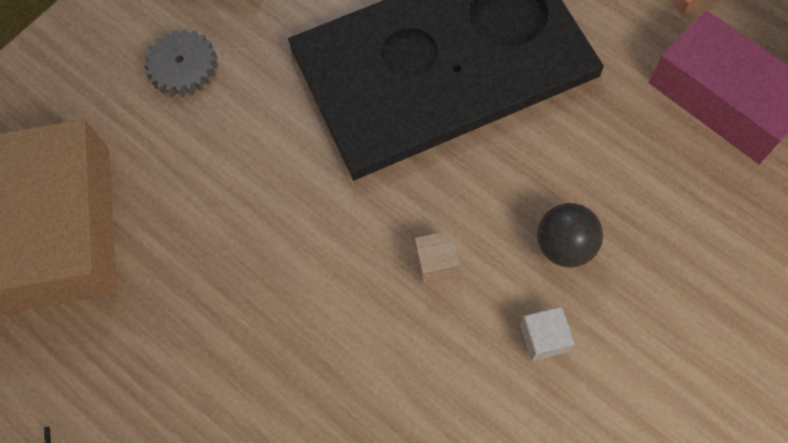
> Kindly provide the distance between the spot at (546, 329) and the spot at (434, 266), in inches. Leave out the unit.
3.0
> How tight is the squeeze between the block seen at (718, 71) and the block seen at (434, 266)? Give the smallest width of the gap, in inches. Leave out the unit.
7.1
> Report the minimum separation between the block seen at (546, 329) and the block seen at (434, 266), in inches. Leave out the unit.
1.9
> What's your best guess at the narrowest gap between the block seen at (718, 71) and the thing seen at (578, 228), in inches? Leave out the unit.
4.3
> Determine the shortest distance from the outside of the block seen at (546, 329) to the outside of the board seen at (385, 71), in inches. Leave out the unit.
5.2
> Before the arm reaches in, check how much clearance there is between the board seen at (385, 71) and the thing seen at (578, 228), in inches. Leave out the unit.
3.1
